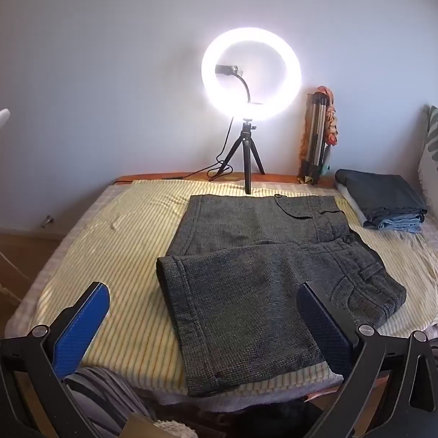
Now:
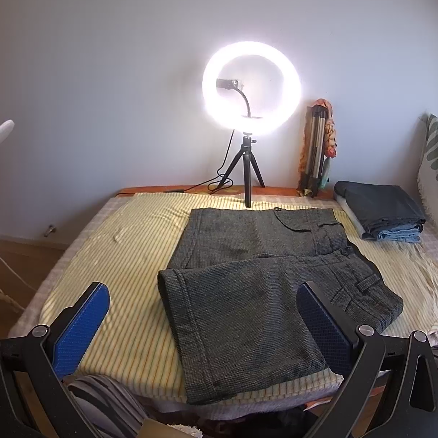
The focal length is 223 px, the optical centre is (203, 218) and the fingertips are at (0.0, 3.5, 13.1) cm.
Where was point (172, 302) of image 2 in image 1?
[172, 290]
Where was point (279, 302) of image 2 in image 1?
[281, 289]
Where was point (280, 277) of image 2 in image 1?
[282, 264]
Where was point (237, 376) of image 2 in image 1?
[239, 367]
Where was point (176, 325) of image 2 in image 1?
[176, 314]
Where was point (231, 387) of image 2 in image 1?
[233, 378]
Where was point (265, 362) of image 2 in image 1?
[268, 352]
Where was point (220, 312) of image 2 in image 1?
[221, 300]
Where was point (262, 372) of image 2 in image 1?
[265, 362]
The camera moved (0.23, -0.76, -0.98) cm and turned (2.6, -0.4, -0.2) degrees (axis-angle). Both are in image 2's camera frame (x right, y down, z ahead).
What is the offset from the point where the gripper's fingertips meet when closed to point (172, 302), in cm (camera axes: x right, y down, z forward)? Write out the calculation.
Same point in image 1: (172, 290)
Lens distortion: small
Corrected for the turn = (172, 290) rotated by (-2.6, 0.4, 0.2) degrees = (173, 301)
Shift in x = 173 - 172 = 1 px, too small to triangulate
Depth by eye ~ 30.4 cm
Right of the camera ~ -4.4 cm
Down from the camera ~ 12.1 cm
Offset = (right, down, depth) - fingertips = (-4.4, 12.1, 30.4) - (0.0, 3.5, 13.1) = (-4.4, 8.6, 17.3) cm
If I closed now, would that point be between the fingertips? no
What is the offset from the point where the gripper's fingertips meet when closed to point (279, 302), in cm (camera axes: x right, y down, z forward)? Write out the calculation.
Same point in image 1: (281, 289)
Lens distortion: too large to triangulate
Depth by eye ~ 30.3 cm
Right of the camera ~ 11.4 cm
Down from the camera ~ 12.5 cm
Offset = (right, down, depth) - fingertips = (11.4, 12.5, 30.3) - (0.0, 3.5, 13.1) = (11.4, 9.0, 17.2) cm
If I closed now, would that point be between the fingertips? no
